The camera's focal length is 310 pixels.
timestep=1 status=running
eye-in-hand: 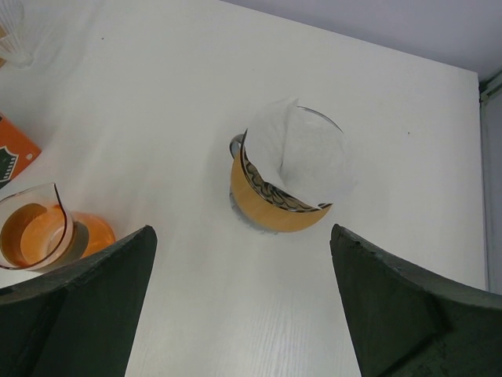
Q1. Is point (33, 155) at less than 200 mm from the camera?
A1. No.

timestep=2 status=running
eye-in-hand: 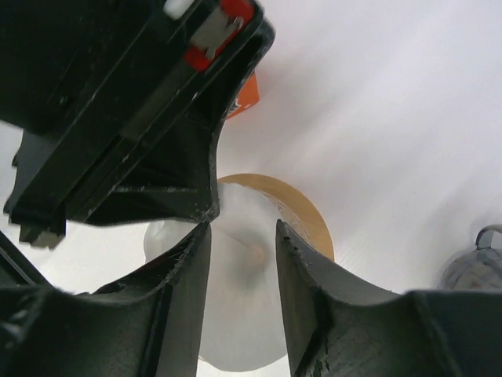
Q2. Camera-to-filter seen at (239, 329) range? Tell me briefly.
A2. Somewhere near 171 mm.

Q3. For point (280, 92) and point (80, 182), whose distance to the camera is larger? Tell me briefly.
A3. point (280, 92)

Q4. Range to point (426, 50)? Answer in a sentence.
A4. Point (426, 50) sits about 347 mm away.

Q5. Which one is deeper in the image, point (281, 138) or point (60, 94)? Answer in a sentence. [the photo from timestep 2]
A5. My answer is point (281, 138).

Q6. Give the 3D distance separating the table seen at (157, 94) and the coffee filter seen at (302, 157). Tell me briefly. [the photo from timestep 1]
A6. Around 281 mm, point to point.

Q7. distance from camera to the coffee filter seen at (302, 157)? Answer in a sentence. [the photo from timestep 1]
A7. The camera is 321 mm from the coffee filter seen at (302, 157).

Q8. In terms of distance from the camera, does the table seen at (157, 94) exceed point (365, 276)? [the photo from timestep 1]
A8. Yes.

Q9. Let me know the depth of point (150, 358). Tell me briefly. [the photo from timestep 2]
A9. Maybe 61 mm.

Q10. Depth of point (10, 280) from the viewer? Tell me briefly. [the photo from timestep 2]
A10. 377 mm from the camera.

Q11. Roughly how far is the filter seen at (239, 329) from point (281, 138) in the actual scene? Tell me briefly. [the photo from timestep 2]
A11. Close to 236 mm.

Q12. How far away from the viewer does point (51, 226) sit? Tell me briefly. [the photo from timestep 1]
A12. Roughly 306 mm.

